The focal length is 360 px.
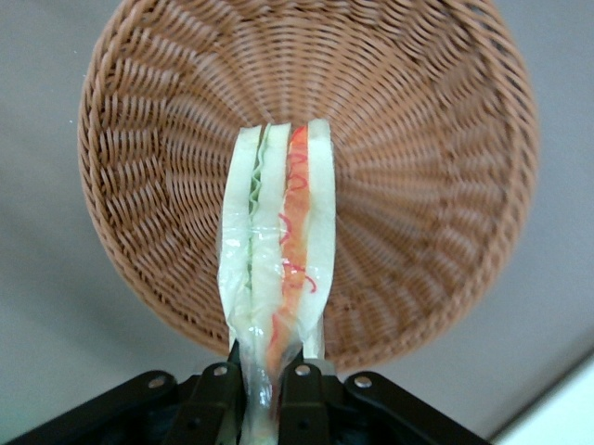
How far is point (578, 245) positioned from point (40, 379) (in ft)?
1.711

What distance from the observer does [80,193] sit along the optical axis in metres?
0.308

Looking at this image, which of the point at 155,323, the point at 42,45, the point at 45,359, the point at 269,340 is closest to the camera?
the point at 269,340

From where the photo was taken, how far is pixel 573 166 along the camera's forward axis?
0.857ft

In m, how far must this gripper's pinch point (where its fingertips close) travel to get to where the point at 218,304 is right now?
0.139

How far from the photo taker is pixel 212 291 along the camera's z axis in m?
0.295

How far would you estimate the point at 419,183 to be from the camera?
26.2cm

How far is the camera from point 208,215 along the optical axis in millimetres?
288

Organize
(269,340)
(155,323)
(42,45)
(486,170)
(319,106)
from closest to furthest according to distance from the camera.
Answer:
(269,340), (486,170), (319,106), (42,45), (155,323)

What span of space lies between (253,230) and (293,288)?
2.8cm

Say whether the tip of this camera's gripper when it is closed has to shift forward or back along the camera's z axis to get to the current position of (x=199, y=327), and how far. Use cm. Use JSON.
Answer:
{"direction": "forward", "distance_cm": 11.3}

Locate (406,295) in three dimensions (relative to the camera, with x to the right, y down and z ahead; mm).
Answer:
(81, 51, 270)

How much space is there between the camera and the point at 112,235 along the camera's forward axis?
0.257 metres

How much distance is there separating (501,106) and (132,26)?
0.222 metres

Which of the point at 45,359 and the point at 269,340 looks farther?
the point at 45,359

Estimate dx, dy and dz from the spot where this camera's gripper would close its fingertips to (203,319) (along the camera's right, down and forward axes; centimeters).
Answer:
(-6.3, 2.0, 11.7)

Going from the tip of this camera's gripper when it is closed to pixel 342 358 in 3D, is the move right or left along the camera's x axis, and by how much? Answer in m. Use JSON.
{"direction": "right", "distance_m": 0.044}

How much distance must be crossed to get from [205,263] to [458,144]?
0.214 metres

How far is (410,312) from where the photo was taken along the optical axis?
260mm

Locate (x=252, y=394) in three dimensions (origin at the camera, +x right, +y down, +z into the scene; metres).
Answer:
(-0.016, 0.057, 0.122)

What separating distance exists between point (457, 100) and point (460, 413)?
0.282 m

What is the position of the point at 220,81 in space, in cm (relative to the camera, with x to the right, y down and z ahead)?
(-5.7, -10.6, 25.9)

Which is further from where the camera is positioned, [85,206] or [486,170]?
[85,206]

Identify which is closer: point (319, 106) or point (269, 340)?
point (269, 340)

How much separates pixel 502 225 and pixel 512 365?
0.167 metres

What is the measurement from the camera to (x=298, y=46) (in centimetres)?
24.4

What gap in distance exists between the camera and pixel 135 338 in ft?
1.146
